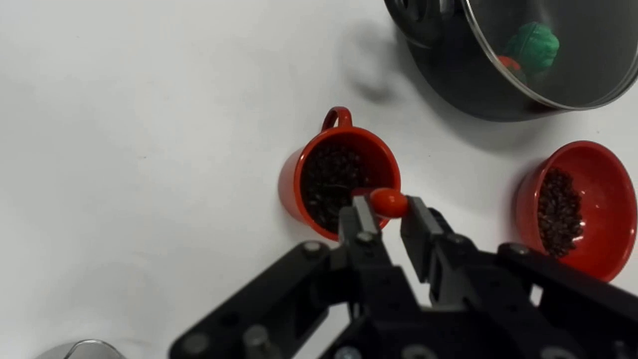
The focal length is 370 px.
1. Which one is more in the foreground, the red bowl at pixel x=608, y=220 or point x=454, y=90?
point x=454, y=90
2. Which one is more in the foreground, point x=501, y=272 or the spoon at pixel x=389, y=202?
point x=501, y=272
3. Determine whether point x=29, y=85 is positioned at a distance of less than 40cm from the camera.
Yes
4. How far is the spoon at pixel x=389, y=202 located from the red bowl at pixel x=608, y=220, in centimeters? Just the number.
45.0
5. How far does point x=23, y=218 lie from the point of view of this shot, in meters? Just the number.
0.289
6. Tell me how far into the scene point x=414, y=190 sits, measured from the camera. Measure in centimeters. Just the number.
40.4
